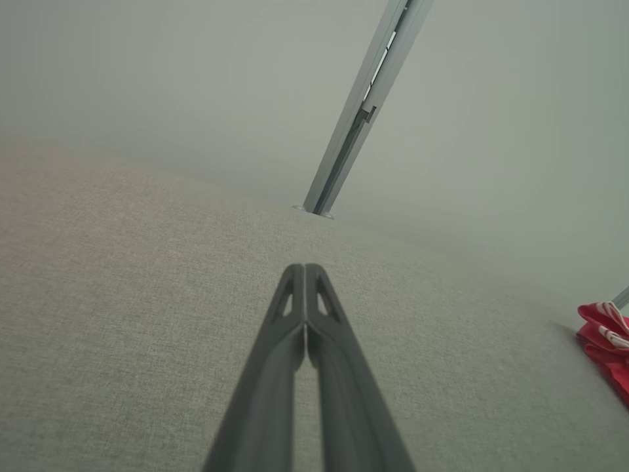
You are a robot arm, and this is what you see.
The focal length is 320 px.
camera depth of point (375, 350) ... 10.8 inches
farther of point (424, 444) and point (425, 218) ... Point (425, 218)
camera-to-point (531, 205) distance ... 31.9 inches
point (588, 191) depth value ... 31.4 inches
point (590, 267) distance to camera ... 36.4 inches
